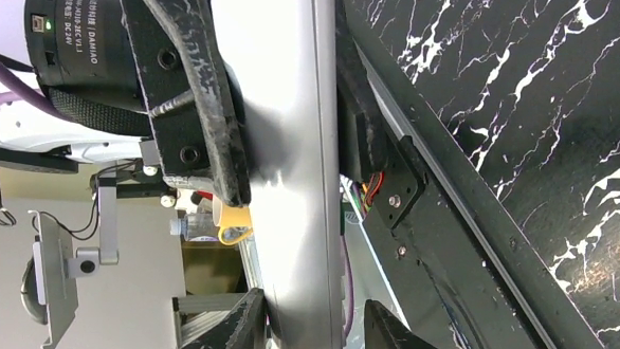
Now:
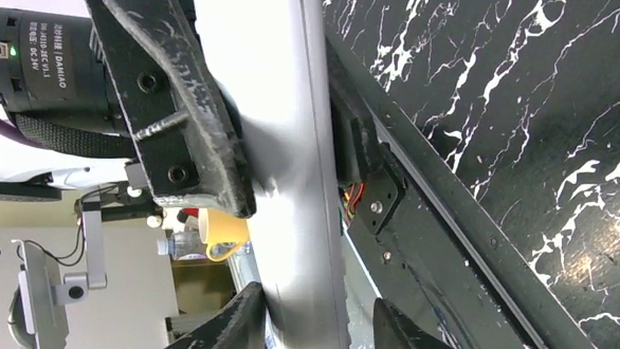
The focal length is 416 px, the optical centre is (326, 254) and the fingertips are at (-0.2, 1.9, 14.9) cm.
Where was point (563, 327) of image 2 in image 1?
[579, 336]
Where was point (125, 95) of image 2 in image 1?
[144, 70]
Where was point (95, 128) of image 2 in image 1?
[124, 105]
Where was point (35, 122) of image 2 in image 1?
[67, 96]
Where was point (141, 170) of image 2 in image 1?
[154, 148]
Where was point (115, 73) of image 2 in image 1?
[137, 47]
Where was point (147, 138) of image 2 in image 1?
[161, 115]
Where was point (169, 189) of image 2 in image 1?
[179, 169]
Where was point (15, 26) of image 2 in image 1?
[52, 1]
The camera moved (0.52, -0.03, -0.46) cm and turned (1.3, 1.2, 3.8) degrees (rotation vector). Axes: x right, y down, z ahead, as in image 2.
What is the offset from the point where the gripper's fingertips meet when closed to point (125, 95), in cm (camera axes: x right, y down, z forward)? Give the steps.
In image 1: (144, 70)
Lens distortion: small
With the camera's turn undone = (144, 70) rotated by (-1.3, -1.2, -3.8) degrees = (124, 92)
Shift in y = 92 - 95 = -3 px, too small to triangulate
Depth ≈ 13.3 cm
Right of the camera = (x - centre x) * depth / focal length = (125 - 326) * 13.3 / 416 = -6.4 cm
Down from the camera = (y - centre y) * depth / focal length = (95 - 254) * 13.3 / 416 = -5.1 cm
From the fingertips = (right, down, depth) - fingertips = (-6.4, -5.1, 13.3) - (-0.2, 1.9, 14.9) = (-6.2, -7.0, -1.6) cm
Would the fingertips close on that exact spot? no
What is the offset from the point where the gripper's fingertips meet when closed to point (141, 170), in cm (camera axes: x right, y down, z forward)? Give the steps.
In image 1: (154, 148)
Lens distortion: small
With the camera's turn undone = (154, 148) rotated by (-1.3, -1.2, -3.8) degrees = (138, 169)
Shift in x = 138 - 141 = -3 px, too small to triangulate
Depth ≈ 15.2 cm
Right of the camera = (x - centre x) * depth / focal length = (141 - 326) * 15.2 / 416 = -6.8 cm
Down from the camera = (y - centre y) * depth / focal length = (170 - 254) * 15.2 / 416 = -3.1 cm
From the fingertips = (right, down, depth) - fingertips = (-6.8, -3.1, 15.2) - (-0.2, 1.9, 14.9) = (-6.6, -5.0, 0.3) cm
Would the fingertips close on that exact spot? no
